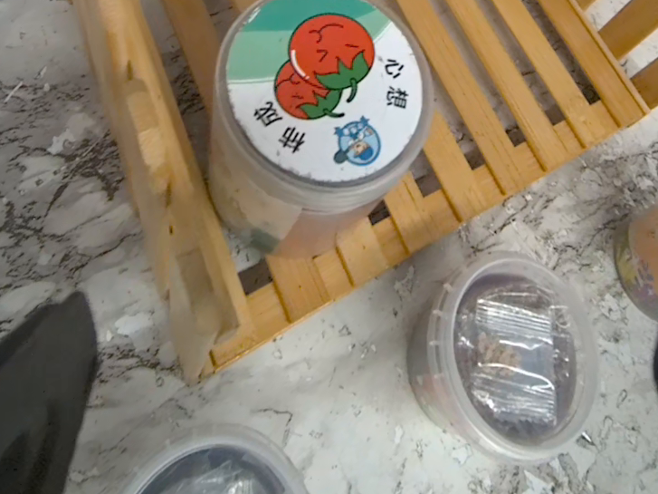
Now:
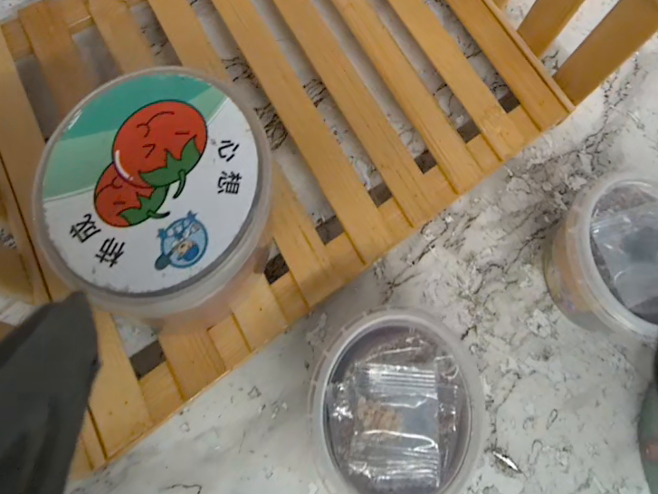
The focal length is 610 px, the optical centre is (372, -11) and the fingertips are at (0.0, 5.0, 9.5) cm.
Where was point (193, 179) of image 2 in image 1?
[363, 89]
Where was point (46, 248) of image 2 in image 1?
[231, 127]
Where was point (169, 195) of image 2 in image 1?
[342, 99]
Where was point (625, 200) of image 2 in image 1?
out of view
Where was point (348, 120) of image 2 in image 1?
[445, 85]
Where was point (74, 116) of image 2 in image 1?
[252, 12]
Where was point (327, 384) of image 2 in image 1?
[452, 314]
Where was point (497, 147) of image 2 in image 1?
[581, 134]
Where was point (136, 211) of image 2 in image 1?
[313, 107]
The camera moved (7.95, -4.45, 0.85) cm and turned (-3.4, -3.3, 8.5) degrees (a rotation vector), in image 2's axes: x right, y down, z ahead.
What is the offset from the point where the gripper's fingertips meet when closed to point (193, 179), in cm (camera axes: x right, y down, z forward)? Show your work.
Match in image 1: (363, 89)
Lens distortion: small
Corrected for the turn = (363, 89) rotated by (3.4, 3.3, -8.5) degrees = (410, 50)
Shift in x = 410 − 193 = 217 px
Pixels from centre = 410 − 372 = 38 px
Depth = (focal length × move right − pixels from centre × move ahead) / shift = (610 × 7.95 − 38 × 0.85) / 217 = (4849.5 − 32.3) / 217 = 4817.2 / 217 = 22.2 cm
Right of the camera ≈ -6.6 cm
Down from the camera ≈ 6.5 cm
Offset = (right, down, depth) − fingertips = (-6.6, 6.5, 22.2) − (0.0, 5.0, 9.5) = (-6.6, 1.5, 12.7) cm
Would closing now pinch that exact spot? no
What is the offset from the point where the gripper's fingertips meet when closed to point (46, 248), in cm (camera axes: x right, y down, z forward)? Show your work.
Match in image 1: (231, 127)
Lens distortion: small
Corrected for the turn = (231, 127) rotated by (3.4, 3.3, -8.5) degrees = (288, 105)
Shift in x = 288 − 46 = 242 px
Pixels from centre = 288 − 372 = -84 px
Depth = (focal length × move right − pixels from centre × move ahead) / shift = (610 × 7.95 − (-84) × 0.85) / 242 = (4849.5 − (-71.4)) / 242 = 4920.9 / 242 = 20.3 cm
Right of the camera ≈ -10.9 cm
Down from the camera ≈ 8.1 cm
Offset = (right, down, depth) − fingertips = (-10.9, 8.1, 20.3) − (0.0, 5.0, 9.5) = (-10.9, 3.1, 10.8) cm
Would closing now pinch that exact spot? no
